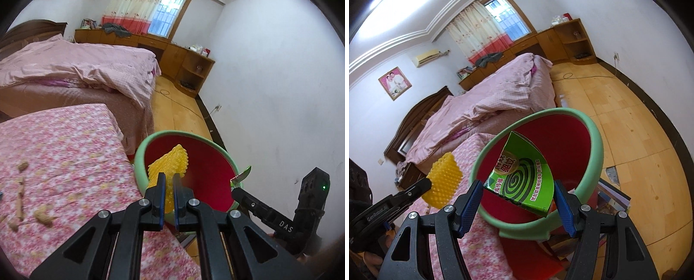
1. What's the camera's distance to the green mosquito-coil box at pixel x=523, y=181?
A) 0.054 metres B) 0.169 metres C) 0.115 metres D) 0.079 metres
C)
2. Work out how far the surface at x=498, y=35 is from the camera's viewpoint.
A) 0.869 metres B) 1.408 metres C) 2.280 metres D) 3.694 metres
C)
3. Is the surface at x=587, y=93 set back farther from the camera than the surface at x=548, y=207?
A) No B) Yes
B)
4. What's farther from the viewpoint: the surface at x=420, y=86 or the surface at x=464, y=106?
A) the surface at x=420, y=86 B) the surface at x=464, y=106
A)
